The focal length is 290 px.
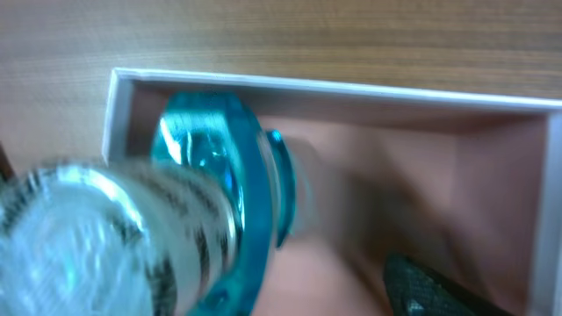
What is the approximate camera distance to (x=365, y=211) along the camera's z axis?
0.668 feet

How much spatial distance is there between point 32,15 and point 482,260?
38.7 cm

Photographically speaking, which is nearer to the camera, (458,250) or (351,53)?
(458,250)

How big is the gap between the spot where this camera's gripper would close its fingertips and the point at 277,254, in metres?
0.121

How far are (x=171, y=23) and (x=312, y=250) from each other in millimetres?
211

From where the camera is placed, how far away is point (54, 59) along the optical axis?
0.245 meters

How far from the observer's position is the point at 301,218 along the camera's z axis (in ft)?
0.682

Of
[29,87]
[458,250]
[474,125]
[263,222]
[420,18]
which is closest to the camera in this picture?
[263,222]

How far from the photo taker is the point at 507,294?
13.1 cm

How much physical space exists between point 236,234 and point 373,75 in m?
0.176

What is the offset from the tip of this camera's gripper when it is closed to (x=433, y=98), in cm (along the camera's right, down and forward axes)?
(6.4, -5.9, 2.1)

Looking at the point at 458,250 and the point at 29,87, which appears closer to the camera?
the point at 458,250

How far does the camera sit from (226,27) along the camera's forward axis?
22.5 cm

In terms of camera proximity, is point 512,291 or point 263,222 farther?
point 512,291

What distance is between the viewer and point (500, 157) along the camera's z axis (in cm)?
14.2

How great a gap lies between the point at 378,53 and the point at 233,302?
194 mm

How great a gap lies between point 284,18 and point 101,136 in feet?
0.581

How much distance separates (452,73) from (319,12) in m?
0.106

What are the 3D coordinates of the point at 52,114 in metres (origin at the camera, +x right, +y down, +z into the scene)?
(-0.194, -0.037, 0.242)

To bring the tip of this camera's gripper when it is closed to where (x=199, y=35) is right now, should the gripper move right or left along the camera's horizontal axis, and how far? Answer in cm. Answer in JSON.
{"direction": "left", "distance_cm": 6.3}

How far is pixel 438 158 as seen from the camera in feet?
0.650

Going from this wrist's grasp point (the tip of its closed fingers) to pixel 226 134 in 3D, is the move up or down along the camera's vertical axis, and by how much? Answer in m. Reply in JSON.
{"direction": "up", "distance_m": 0.041}

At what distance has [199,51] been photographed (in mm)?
227

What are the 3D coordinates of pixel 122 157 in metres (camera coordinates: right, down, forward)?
(-0.075, 0.000, 0.136)

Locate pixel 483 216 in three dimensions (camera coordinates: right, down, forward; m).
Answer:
(0.112, 0.033, 0.155)

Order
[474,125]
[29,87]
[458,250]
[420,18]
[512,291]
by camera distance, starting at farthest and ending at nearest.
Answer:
[29,87], [420,18], [458,250], [474,125], [512,291]

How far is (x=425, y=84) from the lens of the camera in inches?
7.97
